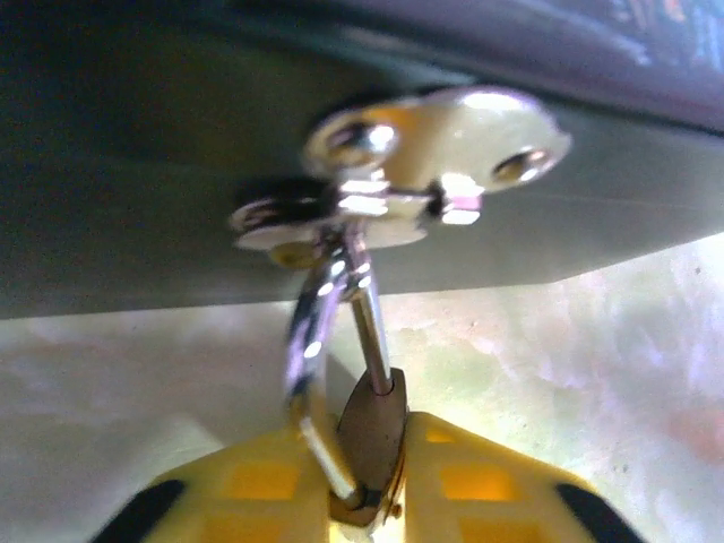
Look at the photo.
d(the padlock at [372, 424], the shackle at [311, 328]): 4.1 cm.
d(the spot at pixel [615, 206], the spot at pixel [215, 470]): 7.7 cm.
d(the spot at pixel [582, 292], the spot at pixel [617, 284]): 2.3 cm.
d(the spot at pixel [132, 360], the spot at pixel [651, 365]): 17.8 cm.
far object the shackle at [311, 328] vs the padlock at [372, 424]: The padlock.
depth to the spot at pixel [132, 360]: 8.9 cm.
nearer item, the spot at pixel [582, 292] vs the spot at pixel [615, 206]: The spot at pixel [615, 206].
